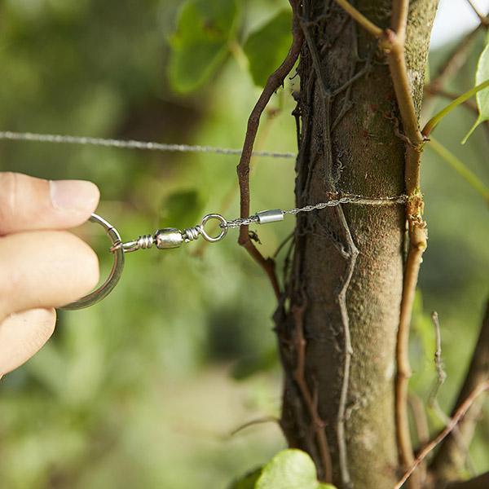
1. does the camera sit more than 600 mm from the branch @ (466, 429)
No.
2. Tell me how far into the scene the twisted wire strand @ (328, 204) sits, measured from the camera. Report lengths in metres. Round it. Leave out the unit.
0.20
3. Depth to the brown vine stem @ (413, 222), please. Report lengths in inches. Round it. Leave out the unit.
8
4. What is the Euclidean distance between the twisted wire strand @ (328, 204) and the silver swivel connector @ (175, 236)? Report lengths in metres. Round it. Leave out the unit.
0.04
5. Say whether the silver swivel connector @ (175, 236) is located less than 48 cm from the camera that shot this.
Yes.
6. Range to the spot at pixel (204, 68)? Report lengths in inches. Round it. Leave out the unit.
12
